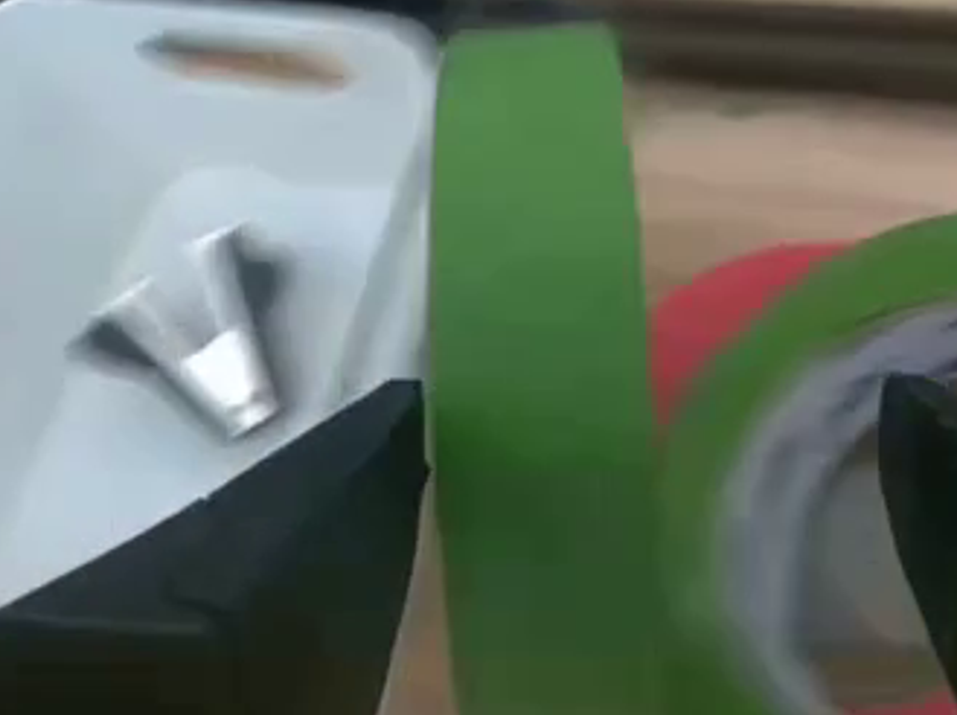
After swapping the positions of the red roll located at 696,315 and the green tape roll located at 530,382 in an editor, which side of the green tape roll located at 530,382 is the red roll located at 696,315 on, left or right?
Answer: Left.
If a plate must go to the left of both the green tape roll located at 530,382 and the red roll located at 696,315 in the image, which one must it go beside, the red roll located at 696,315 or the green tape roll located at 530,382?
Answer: The green tape roll.
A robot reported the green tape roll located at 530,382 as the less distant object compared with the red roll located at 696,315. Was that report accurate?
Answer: Yes.
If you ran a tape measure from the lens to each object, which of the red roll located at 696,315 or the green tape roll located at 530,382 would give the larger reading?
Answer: The red roll.
